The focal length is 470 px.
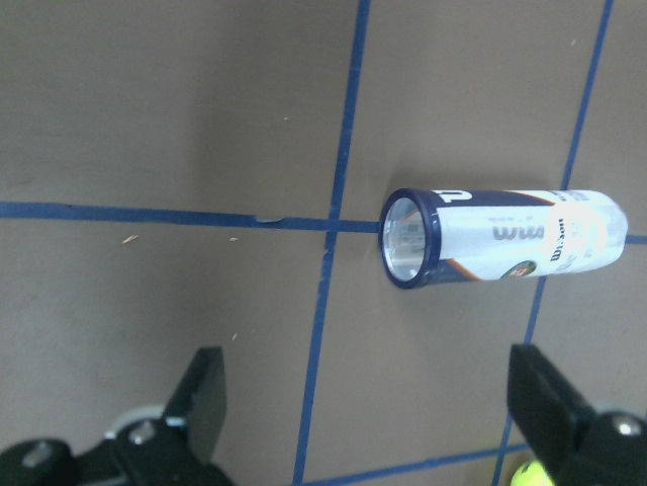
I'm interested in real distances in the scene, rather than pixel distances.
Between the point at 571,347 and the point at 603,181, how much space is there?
185 mm

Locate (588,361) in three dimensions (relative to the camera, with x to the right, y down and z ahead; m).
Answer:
(0.296, 0.139, 0.543)

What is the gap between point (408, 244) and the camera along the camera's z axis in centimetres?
38.7

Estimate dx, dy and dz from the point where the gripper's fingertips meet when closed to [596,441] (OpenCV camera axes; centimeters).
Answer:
(4.2, 0.1, -6.5)

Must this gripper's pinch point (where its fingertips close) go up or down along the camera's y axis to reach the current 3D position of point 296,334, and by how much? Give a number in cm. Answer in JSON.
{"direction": "down", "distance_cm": 3.9}

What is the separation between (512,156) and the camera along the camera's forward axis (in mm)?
434

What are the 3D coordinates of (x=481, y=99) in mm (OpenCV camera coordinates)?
(129, -122, 408)

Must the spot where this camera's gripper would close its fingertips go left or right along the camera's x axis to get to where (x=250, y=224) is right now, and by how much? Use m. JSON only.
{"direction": "left", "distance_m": 0.073}

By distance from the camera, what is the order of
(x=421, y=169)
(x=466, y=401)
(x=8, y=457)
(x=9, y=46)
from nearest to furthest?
(x=8, y=457)
(x=9, y=46)
(x=421, y=169)
(x=466, y=401)

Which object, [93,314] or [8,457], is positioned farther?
[93,314]

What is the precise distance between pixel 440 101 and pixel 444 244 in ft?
0.431

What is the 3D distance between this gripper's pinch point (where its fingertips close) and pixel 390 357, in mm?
289

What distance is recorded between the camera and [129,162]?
0.318 meters

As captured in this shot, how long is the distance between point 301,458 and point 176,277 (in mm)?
205

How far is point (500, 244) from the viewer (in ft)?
1.169

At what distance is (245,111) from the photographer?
338 millimetres

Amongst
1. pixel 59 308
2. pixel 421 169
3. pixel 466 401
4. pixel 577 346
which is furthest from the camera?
pixel 577 346

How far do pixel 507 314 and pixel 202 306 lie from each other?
0.302m

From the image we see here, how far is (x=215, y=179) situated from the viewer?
0.342m

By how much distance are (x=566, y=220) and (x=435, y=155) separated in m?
0.118

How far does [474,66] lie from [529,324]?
0.267 meters

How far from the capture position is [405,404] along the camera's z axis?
457 millimetres

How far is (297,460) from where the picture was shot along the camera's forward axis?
42.5 cm

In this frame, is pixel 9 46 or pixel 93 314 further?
pixel 93 314

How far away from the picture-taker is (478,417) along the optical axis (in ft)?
1.633

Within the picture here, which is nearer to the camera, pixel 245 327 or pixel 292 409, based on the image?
pixel 245 327

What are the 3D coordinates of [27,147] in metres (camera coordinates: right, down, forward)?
(-0.191, -0.059, 0.295)
